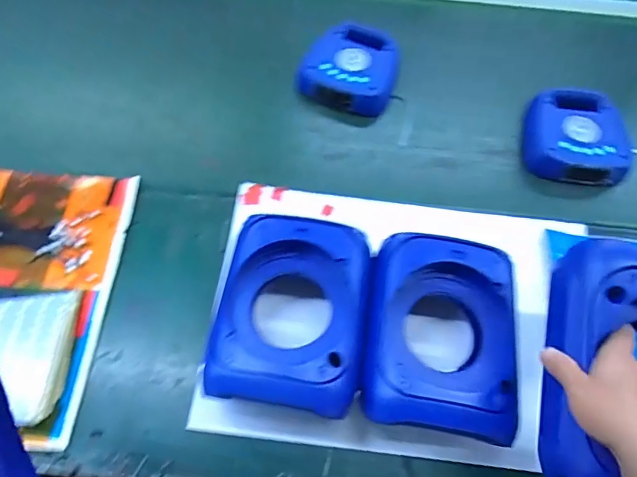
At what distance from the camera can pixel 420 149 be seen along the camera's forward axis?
75.1 cm

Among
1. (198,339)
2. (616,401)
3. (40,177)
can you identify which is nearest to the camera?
(616,401)

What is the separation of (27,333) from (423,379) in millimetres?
466

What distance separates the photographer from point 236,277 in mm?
539

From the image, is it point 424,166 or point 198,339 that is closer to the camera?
point 198,339

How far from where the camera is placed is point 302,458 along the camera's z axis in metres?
0.535

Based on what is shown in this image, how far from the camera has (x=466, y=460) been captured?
50.2 centimetres

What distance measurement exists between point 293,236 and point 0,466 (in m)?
0.339

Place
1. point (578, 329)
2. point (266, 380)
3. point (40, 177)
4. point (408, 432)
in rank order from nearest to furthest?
point (578, 329) < point (266, 380) < point (408, 432) < point (40, 177)

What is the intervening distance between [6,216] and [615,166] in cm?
88.8

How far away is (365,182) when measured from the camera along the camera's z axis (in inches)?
29.96

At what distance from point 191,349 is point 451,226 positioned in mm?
417

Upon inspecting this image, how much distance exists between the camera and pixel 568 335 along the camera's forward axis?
0.433 metres

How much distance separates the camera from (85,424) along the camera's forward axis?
0.540 m

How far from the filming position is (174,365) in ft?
1.896

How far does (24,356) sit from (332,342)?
1.177ft

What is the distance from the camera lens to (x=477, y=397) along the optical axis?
0.485 m

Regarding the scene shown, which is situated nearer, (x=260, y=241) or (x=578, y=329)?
(x=578, y=329)

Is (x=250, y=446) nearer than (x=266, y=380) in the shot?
No

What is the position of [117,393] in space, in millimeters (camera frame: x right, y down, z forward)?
(-243, 188, 560)

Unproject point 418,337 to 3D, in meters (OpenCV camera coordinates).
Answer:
(0.130, 0.129, 0.601)

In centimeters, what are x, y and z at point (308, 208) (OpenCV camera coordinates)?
(-1.4, -4.4, 68.7)

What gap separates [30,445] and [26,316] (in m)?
0.150
